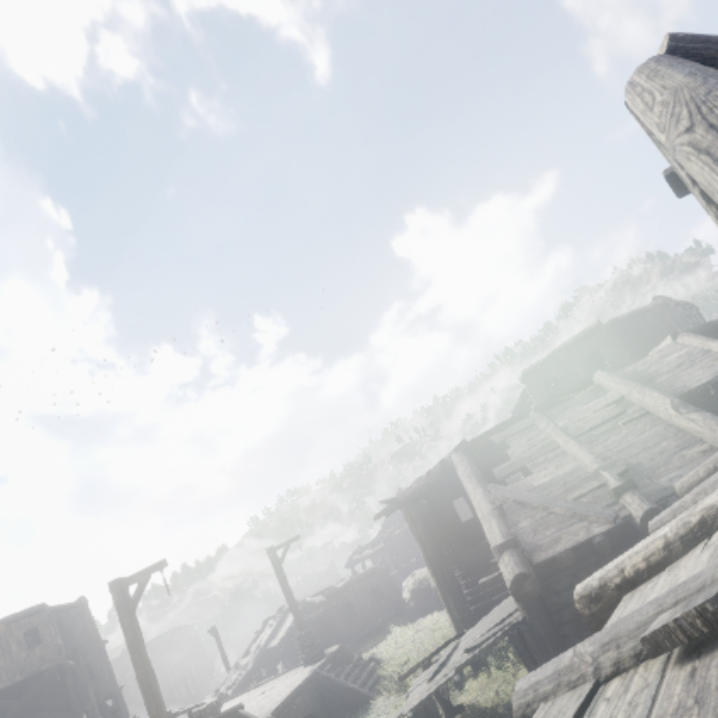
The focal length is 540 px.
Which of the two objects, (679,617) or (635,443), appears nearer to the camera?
(679,617)

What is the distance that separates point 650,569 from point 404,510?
1216 centimetres

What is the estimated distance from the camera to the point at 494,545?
417 inches

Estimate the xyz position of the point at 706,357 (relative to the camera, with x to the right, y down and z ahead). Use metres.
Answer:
(8.70, 0.02, 13.65)

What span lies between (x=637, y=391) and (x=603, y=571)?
9.84 metres

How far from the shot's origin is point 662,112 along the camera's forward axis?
3264mm

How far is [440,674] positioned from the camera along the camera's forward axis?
1059 cm

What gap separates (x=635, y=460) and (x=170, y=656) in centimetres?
8093

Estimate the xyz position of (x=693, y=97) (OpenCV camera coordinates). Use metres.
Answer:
(1.75, -1.36, 2.92)

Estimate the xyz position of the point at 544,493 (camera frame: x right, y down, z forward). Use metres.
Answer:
(4.08, 3.01, 11.90)

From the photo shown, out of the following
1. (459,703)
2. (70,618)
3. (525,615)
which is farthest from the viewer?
(70,618)

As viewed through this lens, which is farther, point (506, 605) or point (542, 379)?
point (542, 379)

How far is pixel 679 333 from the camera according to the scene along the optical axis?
1548cm

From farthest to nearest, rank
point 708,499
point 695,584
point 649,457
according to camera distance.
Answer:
point 649,457 > point 708,499 > point 695,584

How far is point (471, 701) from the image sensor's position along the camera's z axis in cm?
1295

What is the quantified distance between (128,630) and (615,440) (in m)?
12.3

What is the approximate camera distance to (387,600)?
34456mm

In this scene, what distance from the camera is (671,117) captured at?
3.08m

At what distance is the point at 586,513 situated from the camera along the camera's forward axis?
1028cm

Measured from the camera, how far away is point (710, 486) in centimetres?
602

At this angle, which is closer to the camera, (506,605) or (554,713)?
(554,713)

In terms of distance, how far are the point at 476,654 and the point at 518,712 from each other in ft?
26.1

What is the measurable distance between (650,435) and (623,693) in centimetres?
1060
